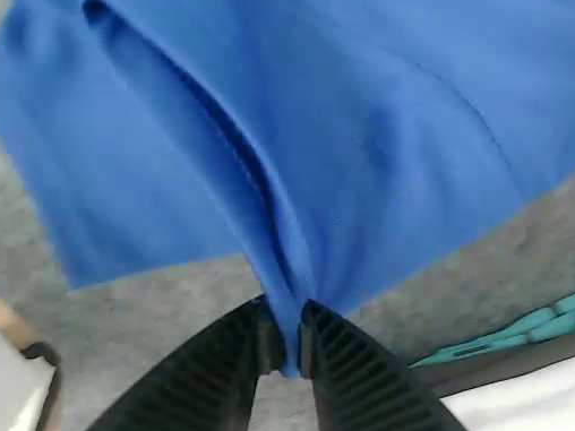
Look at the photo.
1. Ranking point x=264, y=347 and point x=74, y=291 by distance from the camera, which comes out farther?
point x=74, y=291
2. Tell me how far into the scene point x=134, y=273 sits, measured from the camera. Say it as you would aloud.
twenty-four centimetres
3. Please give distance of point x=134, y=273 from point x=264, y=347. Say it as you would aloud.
fourteen centimetres
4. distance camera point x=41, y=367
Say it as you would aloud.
twenty-five centimetres
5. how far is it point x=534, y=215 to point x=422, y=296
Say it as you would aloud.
six centimetres
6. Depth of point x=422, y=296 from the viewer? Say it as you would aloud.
twenty-four centimetres
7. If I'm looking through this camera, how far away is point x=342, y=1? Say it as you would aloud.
nineteen centimetres
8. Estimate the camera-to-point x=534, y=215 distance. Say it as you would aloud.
twenty-three centimetres
